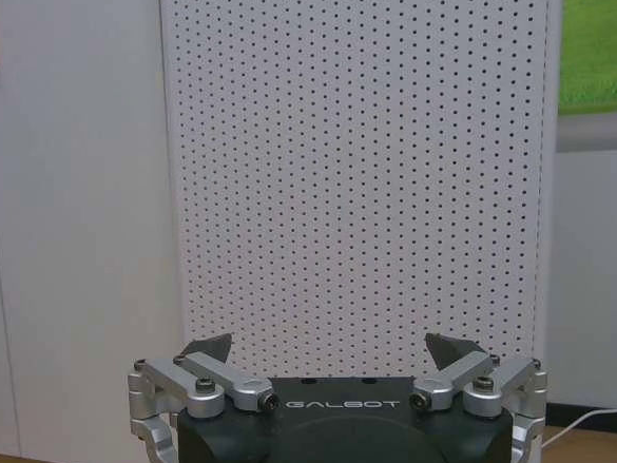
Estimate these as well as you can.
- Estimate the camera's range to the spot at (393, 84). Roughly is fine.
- approx. 56 cm
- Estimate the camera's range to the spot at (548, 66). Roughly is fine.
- approx. 52 cm
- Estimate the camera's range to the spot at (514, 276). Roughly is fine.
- approx. 54 cm
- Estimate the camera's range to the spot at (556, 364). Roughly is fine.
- approx. 102 cm
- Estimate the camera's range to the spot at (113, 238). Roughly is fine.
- approx. 73 cm
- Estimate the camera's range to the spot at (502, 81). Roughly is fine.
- approx. 53 cm
